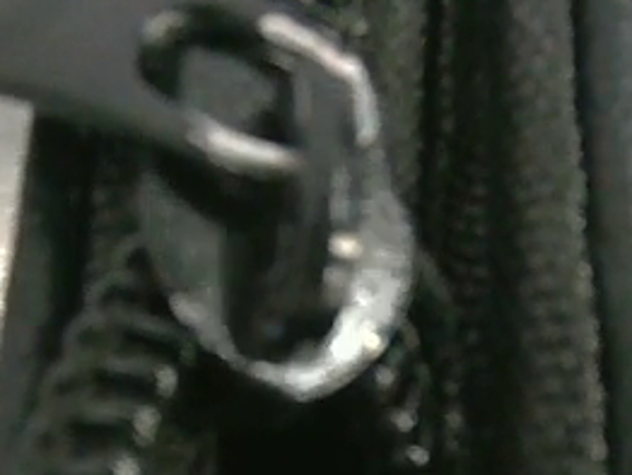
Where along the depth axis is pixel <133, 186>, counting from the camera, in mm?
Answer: 66
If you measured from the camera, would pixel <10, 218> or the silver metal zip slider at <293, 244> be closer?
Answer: silver metal zip slider at <293, 244>
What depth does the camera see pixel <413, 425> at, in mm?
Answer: 64
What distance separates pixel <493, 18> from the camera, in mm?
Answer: 78
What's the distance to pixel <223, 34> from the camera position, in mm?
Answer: 67
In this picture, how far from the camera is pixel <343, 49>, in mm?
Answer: 69
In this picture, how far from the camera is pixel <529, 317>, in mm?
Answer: 66
